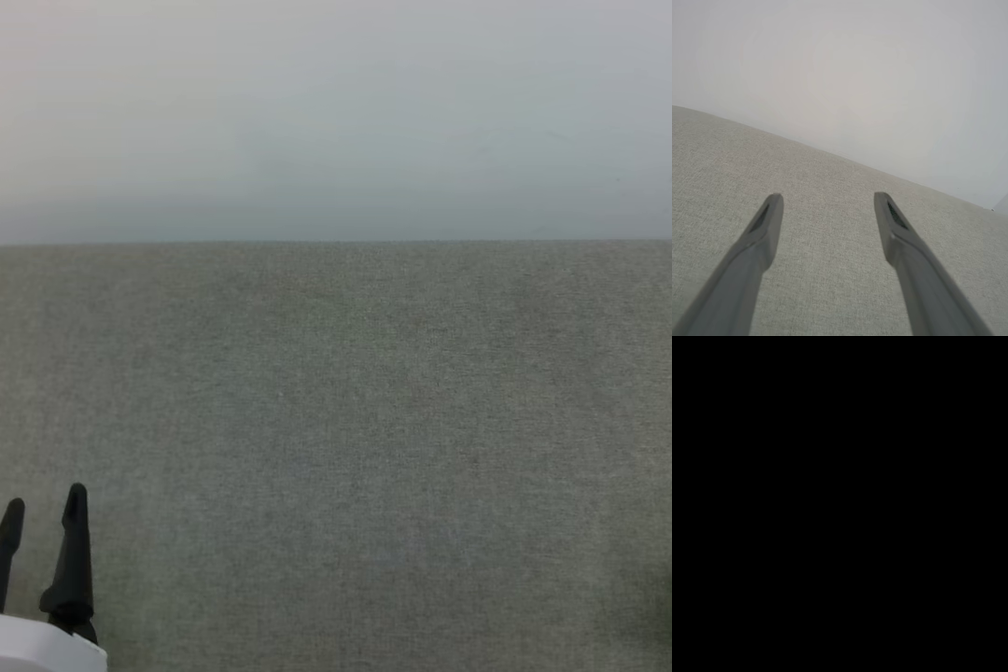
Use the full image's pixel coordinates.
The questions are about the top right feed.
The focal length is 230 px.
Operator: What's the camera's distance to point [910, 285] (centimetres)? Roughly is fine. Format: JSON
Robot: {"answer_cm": 6}
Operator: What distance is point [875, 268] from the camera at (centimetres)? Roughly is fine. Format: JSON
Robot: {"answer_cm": 25}
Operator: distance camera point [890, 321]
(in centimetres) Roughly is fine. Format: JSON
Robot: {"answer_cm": 21}
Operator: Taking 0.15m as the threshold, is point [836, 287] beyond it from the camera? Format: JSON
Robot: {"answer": true}
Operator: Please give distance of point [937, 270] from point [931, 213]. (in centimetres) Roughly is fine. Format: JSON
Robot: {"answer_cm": 32}
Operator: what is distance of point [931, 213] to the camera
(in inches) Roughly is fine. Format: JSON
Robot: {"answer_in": 14}
